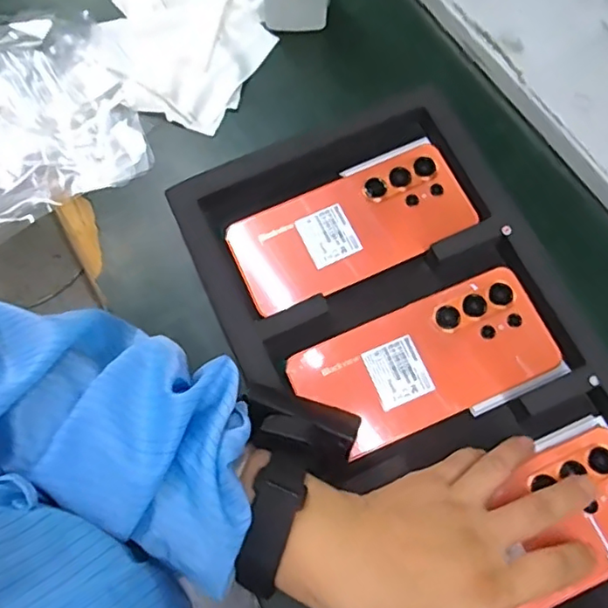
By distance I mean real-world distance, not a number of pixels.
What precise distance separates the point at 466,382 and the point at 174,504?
8.04 inches

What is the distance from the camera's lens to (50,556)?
23.2cm

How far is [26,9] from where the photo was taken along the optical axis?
0.51 metres

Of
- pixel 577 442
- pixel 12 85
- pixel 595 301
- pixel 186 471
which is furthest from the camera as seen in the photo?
pixel 12 85

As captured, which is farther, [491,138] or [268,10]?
[268,10]

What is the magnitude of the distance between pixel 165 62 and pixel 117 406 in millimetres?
321

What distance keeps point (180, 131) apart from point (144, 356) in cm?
24.0

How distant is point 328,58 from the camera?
477mm

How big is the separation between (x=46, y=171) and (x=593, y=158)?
0.41m

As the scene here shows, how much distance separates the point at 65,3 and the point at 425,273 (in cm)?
40.1

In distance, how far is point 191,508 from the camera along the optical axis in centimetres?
27.4

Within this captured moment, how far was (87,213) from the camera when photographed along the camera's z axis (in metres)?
0.45

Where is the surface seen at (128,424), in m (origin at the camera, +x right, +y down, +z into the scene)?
(-0.084, 0.058, 0.280)

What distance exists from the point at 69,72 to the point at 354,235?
278 mm

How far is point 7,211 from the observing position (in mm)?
445

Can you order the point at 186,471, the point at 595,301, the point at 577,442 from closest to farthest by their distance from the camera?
the point at 186,471 < the point at 577,442 < the point at 595,301

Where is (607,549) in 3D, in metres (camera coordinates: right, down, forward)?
(0.181, 0.146, 0.346)

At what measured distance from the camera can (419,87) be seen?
44.3 centimetres

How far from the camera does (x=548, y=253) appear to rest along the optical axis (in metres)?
0.41

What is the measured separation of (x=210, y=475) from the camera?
0.27m

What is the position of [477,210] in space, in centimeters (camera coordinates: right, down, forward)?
(12.5, -6.7, 41.8)

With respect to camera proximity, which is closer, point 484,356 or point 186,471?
point 186,471

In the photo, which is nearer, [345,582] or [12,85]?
[345,582]
